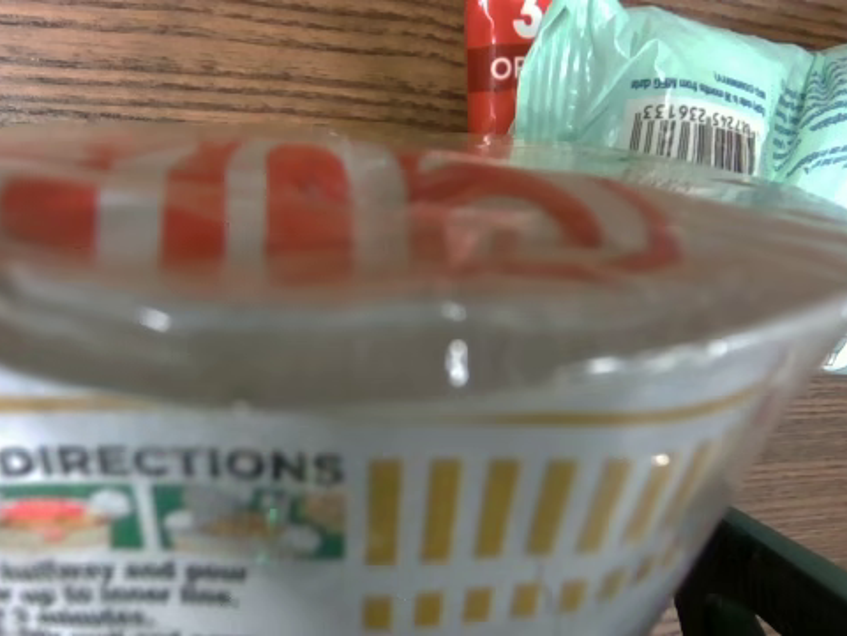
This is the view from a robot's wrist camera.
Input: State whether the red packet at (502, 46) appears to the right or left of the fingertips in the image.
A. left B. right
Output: B
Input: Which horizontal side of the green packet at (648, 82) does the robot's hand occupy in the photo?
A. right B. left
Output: B
